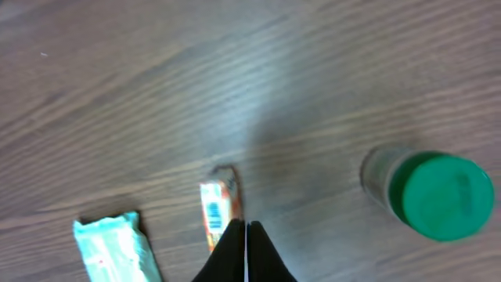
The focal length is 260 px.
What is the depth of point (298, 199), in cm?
27.7
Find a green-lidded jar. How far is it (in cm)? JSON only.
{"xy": [430, 186], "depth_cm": 18.6}
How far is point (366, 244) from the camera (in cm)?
27.7
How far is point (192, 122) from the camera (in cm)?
27.6
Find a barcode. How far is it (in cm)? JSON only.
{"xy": [213, 207], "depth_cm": 22.6}
